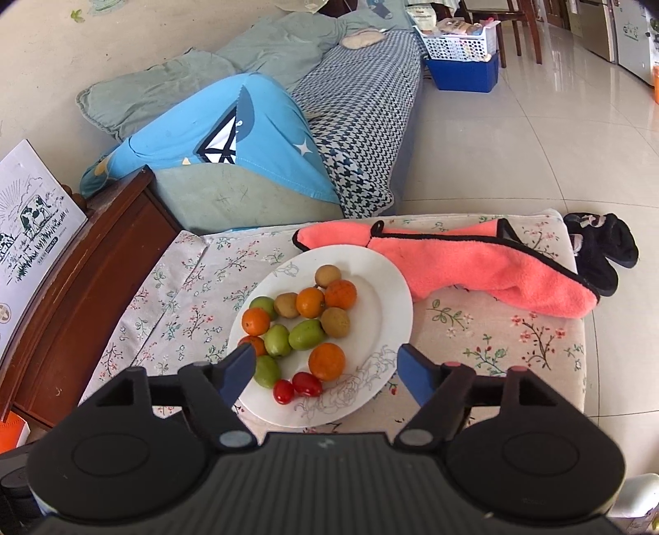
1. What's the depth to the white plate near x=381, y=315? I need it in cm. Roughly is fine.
It's 28 centimetres away.
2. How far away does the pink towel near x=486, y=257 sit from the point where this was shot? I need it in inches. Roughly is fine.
Approximately 9 inches.
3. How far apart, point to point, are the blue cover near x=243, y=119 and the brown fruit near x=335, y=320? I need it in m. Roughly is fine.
They're about 0.27 metres apart.
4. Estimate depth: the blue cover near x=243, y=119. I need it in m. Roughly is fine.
0.34 metres, roughly.
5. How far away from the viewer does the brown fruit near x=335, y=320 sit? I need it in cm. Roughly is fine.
The brown fruit near x=335, y=320 sits about 28 centimetres away.
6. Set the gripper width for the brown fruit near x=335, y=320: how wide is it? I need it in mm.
27 millimetres wide.
